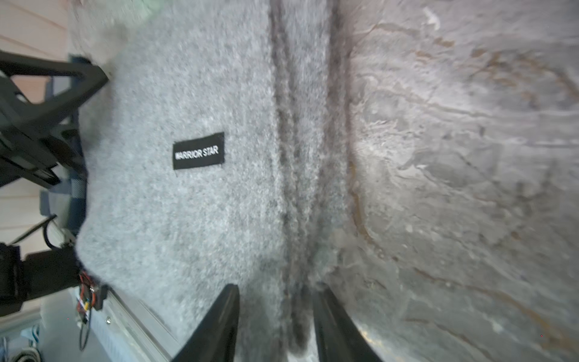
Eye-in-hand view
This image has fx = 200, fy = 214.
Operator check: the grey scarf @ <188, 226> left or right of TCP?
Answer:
Left.
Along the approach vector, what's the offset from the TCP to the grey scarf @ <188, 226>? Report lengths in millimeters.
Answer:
38 mm.
